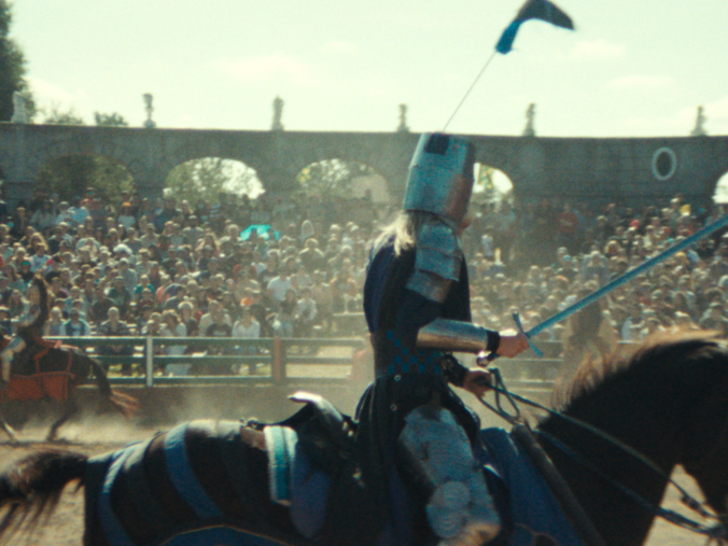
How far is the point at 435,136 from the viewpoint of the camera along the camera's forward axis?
2.91 metres

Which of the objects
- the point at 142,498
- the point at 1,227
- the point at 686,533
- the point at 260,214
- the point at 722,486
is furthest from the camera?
the point at 260,214

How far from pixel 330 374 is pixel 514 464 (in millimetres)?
9091

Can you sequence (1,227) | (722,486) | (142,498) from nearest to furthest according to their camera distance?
(142,498), (722,486), (1,227)

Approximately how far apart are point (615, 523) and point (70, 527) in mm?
4508

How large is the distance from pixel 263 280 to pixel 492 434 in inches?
421

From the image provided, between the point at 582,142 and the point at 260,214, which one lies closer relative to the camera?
the point at 260,214

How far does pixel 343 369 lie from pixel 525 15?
9133 millimetres

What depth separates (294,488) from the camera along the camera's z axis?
8.30ft

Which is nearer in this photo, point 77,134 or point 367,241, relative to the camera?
point 367,241

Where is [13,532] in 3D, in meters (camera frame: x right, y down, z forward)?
(-1.22, 0.90, 2.59)

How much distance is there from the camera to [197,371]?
11088 mm

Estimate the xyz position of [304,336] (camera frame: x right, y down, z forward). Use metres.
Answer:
(-0.96, 1.01, 12.18)

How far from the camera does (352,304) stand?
13.4 meters

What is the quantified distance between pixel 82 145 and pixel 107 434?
11657mm

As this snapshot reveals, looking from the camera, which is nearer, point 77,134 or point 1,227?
point 1,227

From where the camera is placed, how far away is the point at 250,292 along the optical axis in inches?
477

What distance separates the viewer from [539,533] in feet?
8.92

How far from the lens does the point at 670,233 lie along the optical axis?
16.3 metres

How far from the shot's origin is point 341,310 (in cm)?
1324

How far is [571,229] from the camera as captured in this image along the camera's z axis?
17891 millimetres

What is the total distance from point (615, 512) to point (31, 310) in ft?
27.6

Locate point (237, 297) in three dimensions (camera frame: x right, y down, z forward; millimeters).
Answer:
(-2068, 405, 12418)
